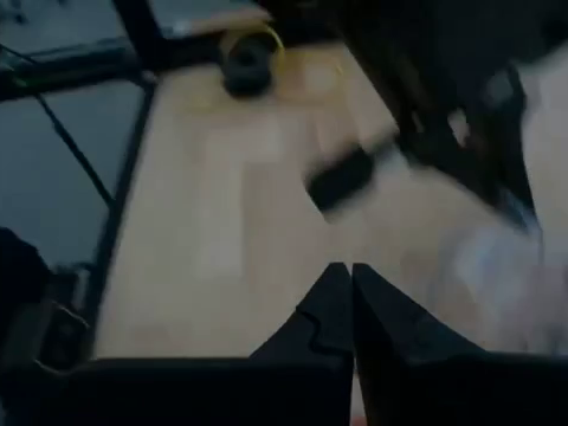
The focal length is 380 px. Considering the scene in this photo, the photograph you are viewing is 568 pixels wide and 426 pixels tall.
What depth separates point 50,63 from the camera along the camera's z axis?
60.1 centimetres

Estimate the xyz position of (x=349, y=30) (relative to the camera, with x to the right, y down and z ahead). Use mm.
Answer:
(35, -98, 203)

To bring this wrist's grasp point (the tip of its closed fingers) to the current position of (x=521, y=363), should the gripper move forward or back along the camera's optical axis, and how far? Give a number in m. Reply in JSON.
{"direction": "back", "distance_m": 0.075}

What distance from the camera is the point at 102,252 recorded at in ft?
1.193

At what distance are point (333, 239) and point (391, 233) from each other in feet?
0.163

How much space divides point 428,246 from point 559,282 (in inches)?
3.77

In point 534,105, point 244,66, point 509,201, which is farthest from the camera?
point 244,66

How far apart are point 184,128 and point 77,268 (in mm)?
211

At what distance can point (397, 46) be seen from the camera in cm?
17.6

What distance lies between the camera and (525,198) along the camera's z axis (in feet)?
0.691

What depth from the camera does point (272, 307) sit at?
0.297 metres

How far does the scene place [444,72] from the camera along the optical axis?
155mm

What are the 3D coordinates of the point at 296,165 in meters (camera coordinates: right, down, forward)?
(0.013, -0.050, 0.398)

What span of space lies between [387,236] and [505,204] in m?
0.119

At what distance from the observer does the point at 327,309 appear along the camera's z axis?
0.073 metres

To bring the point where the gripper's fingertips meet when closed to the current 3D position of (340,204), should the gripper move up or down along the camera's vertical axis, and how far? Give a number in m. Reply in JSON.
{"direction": "up", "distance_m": 0.024}

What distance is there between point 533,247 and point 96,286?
1.191 ft

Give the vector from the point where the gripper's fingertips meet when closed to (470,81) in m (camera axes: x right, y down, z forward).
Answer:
(0.060, -0.074, 0.045)

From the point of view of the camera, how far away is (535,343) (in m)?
0.244

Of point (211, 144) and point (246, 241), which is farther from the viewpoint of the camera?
point (211, 144)

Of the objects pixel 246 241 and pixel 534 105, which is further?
pixel 534 105

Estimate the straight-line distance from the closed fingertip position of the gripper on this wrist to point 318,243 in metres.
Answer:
0.222

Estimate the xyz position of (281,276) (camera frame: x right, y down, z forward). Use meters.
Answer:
(-0.002, 0.052, 0.314)

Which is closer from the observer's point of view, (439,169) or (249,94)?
(439,169)

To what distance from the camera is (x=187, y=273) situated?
332 mm

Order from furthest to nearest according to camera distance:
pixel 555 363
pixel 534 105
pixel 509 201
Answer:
pixel 534 105 > pixel 509 201 > pixel 555 363

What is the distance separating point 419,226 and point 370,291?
0.261 meters
